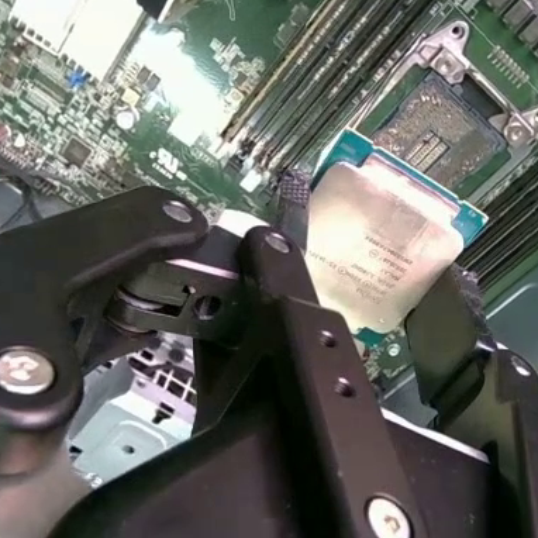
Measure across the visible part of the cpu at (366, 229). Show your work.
True size ≈ 4.2 cm
Opposite edges: (313, 185), (432, 284)
Size in pixels = √((432 − 313)² + (284 − 185)²) = 155 px
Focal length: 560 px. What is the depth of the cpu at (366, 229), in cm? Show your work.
Depth = focal length × true size ÷ size in pixels = 560 × 4.2 ÷ 155 = 15.2 cm
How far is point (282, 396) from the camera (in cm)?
7.9
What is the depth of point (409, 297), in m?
0.155
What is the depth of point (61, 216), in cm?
8.8
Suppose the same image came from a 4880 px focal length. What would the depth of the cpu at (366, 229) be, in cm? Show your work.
Depth = focal length × true size ÷ size in pixels = 4880 × 4.2 ÷ 155 = 132.2 cm
